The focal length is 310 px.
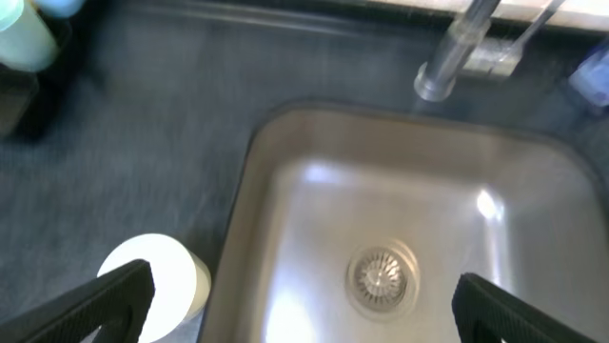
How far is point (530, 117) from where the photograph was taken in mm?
408

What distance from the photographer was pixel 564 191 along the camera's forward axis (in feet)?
1.20

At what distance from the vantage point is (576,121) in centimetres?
41.1

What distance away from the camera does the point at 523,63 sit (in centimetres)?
45.1

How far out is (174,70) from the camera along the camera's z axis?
41.9 cm

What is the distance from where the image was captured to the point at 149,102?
0.40 m

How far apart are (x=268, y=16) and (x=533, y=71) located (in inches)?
15.66

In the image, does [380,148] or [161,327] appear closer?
[161,327]

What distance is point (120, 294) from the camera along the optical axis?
0.266 ft

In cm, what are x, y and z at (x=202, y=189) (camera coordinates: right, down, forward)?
(-11.7, 1.6, 35.3)

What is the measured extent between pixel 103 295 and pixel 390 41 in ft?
1.57

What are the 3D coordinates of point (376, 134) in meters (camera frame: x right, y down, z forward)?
(0.090, -0.050, 0.392)

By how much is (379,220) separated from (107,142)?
0.35m

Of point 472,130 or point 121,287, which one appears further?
point 472,130

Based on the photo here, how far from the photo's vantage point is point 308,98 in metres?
0.41

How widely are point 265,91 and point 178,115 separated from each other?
4.51 inches

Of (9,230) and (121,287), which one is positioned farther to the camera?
(9,230)

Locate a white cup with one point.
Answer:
[160,277]
